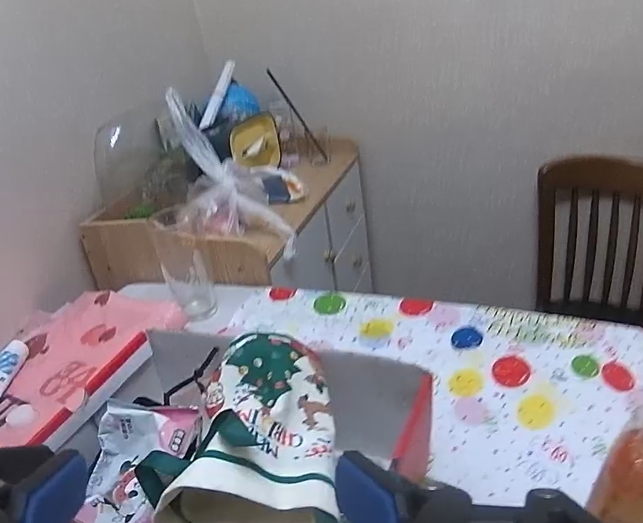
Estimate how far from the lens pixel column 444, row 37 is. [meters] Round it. Close to 1.09m.
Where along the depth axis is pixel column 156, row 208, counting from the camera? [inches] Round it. Pixel column 156, row 208 sits about 35in away.
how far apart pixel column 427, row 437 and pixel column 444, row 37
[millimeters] Straight line: 962mm.
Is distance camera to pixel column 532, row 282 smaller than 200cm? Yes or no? Yes
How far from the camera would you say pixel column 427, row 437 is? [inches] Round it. Looks like 16in.
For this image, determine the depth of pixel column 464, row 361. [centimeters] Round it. The depth is 57cm.
